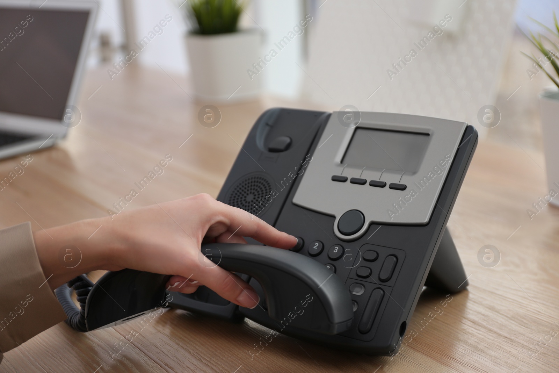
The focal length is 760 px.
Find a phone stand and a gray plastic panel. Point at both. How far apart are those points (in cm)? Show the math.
Phone stand: pixel (447, 268), depth: about 49.4 cm
Gray plastic panel: pixel (380, 197), depth: about 48.3 cm
Gap across the image: about 6.4 cm
Depth gap = 49.4 - 48.3 = 1.1 cm
Straight-line distance = sqrt(gap across the image^2 + depth gap^2) = sqrt(6.4^2 + 1.1^2) = 6.5 cm
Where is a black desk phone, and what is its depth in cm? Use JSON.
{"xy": [335, 225], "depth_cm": 48.2}
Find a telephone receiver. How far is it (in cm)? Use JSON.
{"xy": [256, 262], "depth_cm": 43.4}
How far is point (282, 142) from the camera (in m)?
0.551
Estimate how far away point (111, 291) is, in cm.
45.7
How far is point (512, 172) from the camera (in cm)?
71.7
